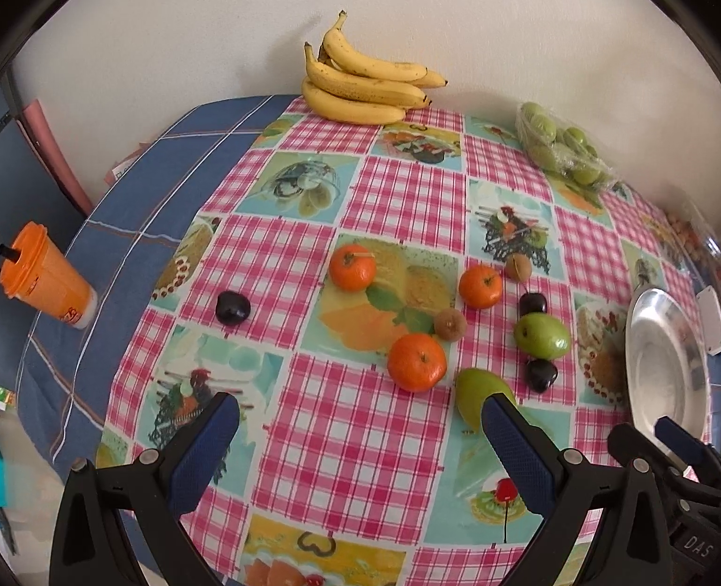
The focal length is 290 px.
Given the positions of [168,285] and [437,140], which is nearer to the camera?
[168,285]

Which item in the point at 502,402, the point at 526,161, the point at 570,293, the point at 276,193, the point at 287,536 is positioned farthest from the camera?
the point at 526,161

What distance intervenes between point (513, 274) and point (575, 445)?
16.6 cm

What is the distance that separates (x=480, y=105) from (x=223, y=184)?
43.3cm

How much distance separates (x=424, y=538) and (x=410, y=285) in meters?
0.203

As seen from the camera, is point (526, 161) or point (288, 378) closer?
point (288, 378)

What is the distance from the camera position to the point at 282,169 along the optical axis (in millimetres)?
323

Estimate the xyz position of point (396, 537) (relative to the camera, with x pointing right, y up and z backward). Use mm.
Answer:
(26, -169, -145)

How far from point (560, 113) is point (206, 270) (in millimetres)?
595

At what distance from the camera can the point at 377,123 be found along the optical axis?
1.214ft

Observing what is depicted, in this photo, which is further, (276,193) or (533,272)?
(276,193)

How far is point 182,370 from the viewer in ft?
0.670

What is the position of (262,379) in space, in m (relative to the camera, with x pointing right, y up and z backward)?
(-0.075, -0.065, -0.204)

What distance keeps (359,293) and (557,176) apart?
369 mm

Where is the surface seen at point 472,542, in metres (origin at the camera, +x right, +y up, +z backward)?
(0.084, -0.180, -0.138)

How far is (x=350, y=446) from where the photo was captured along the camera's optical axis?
0.180 meters

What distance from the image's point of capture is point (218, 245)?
268 millimetres

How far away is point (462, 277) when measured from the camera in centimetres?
22.4

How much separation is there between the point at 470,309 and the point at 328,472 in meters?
0.173

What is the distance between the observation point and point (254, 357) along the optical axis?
0.695ft

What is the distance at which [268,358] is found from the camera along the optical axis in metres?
0.212

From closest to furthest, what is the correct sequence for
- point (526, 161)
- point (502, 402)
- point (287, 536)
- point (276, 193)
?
point (502, 402) → point (287, 536) → point (276, 193) → point (526, 161)

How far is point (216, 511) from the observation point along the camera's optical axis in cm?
14.9
